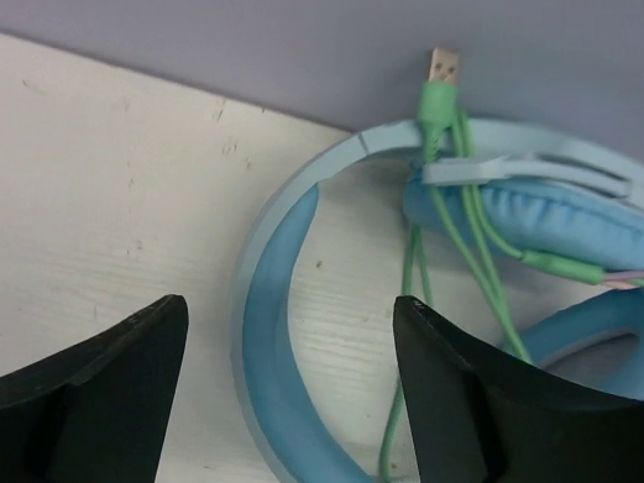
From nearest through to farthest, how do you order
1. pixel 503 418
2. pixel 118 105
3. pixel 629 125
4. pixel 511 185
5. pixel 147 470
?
1. pixel 503 418
2. pixel 147 470
3. pixel 511 185
4. pixel 629 125
5. pixel 118 105

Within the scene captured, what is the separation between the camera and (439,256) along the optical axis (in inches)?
10.26

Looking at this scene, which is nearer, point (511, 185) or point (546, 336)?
point (511, 185)

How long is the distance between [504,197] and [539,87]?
0.152ft

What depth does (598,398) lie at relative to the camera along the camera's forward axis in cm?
7.3

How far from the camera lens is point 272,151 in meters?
0.25

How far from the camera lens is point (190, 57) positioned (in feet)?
0.71

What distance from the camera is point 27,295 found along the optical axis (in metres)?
0.21

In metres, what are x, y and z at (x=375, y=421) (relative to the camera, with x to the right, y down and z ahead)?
(0.027, 0.090, 0.241)

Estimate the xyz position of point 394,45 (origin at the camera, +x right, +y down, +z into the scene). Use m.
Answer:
(0.027, -0.073, 0.181)

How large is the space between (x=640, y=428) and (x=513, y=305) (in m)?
0.24

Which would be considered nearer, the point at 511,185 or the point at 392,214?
the point at 511,185

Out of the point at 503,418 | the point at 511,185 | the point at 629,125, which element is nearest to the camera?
the point at 503,418

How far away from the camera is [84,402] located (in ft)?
0.26

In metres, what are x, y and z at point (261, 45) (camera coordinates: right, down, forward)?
(-0.025, -0.080, 0.197)

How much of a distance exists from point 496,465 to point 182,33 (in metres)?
0.20

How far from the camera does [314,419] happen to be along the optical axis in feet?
0.66

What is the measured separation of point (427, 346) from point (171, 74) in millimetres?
191

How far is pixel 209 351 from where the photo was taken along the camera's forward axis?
8.92 inches

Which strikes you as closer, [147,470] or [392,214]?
[147,470]

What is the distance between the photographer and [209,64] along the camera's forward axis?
0.722ft

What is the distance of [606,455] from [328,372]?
7.77 inches

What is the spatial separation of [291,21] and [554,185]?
0.373 ft
